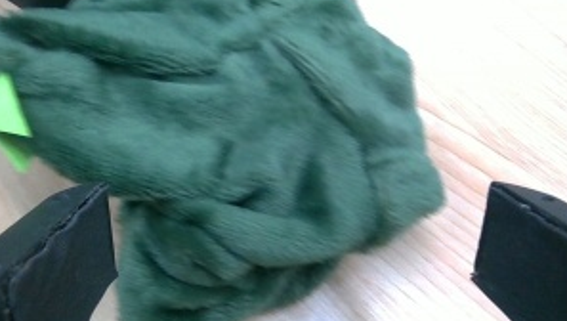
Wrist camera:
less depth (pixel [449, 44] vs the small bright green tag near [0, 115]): The small bright green tag near [0, 115]
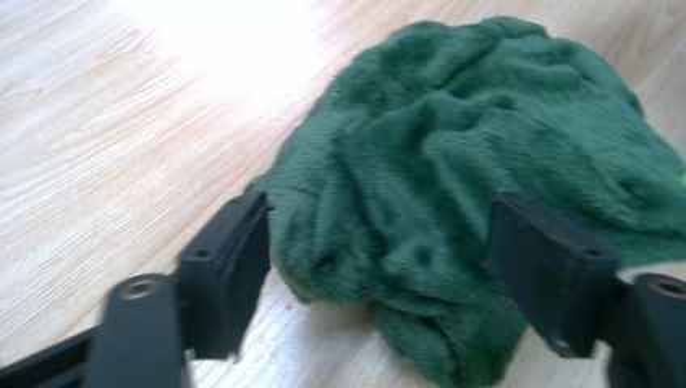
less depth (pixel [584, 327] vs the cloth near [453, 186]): Pixel [584, 327]
